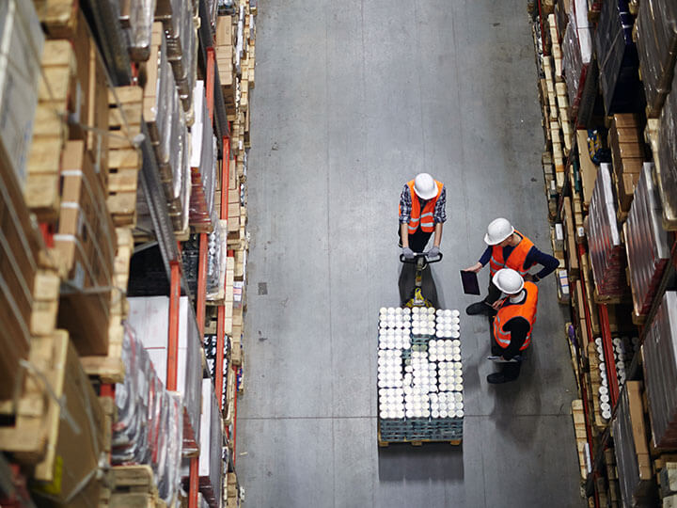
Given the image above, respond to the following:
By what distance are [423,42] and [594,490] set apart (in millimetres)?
7358

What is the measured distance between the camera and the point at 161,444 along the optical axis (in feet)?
18.2

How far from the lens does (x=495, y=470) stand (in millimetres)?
9750

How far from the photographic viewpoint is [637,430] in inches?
290

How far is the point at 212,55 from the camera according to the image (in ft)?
29.5

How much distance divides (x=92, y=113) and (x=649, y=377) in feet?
17.3

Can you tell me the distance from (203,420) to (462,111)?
682cm

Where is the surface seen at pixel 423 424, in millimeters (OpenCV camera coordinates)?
(983, 1971, 9430)

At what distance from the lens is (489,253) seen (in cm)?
995

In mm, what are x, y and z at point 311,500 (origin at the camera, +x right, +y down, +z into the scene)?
(-317, 2908, 9656)

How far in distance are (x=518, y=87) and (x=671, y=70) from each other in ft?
19.7

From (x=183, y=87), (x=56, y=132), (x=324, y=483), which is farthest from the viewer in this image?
(x=324, y=483)

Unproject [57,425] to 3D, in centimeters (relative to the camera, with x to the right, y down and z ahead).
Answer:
(-117, 71, 339)

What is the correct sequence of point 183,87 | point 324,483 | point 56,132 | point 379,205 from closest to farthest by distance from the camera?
point 56,132 < point 183,87 < point 324,483 < point 379,205

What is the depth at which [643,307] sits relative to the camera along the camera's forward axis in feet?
24.9

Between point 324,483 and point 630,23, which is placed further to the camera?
point 324,483

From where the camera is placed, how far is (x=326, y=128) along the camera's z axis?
12242mm

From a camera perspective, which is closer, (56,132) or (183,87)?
(56,132)

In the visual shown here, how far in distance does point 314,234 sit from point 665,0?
586 centimetres

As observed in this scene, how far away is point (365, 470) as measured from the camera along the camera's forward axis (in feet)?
32.1

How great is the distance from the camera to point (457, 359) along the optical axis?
9609mm

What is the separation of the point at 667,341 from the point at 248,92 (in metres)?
7.85
